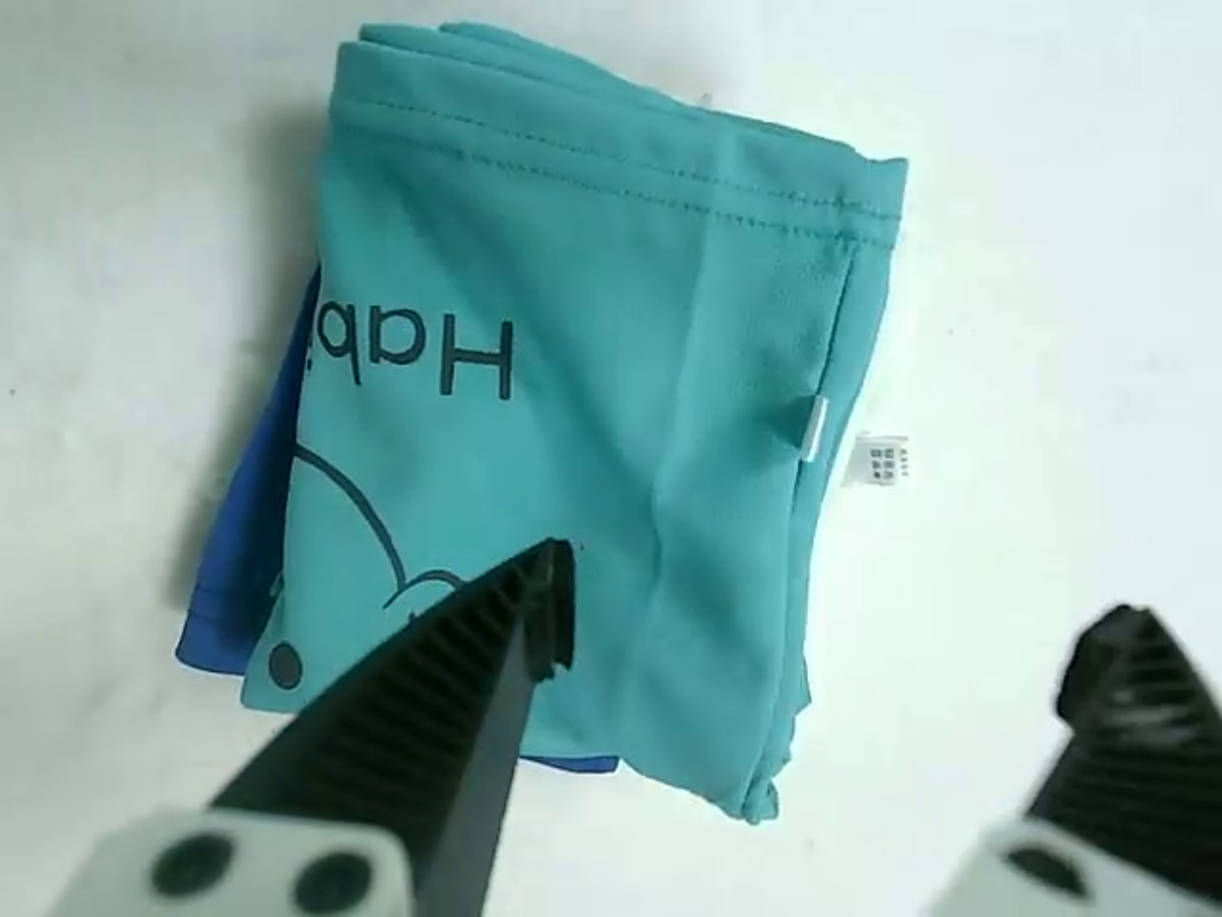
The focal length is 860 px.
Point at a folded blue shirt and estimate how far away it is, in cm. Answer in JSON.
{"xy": [239, 575], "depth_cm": 22.2}
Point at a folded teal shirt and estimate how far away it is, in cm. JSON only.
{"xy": [631, 383], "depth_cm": 19.7}
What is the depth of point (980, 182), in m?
0.271
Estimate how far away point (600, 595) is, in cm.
21.1
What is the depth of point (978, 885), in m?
0.069
